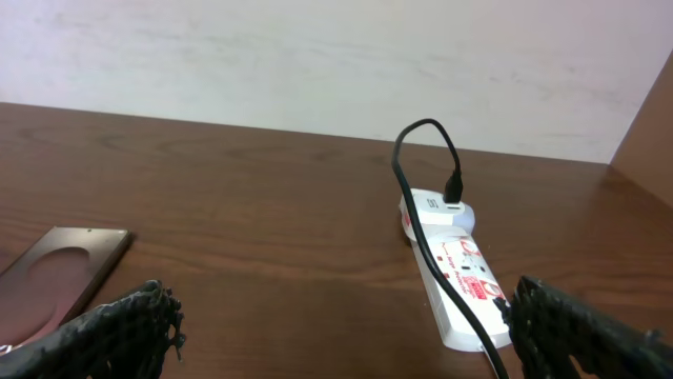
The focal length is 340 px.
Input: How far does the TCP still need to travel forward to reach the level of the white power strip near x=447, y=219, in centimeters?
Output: 21.2 cm
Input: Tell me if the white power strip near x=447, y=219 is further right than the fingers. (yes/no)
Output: Yes
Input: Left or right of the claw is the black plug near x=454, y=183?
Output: Right
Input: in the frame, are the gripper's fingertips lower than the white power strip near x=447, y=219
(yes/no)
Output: Yes
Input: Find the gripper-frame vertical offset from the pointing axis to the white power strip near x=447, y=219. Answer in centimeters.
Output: 9.1 cm down
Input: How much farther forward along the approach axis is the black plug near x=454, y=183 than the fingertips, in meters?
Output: 0.242 m
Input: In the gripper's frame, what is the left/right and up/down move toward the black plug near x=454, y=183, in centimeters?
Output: 12.0 cm right, 6.7 cm down
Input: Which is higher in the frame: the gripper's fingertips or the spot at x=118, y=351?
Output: The gripper's fingertips
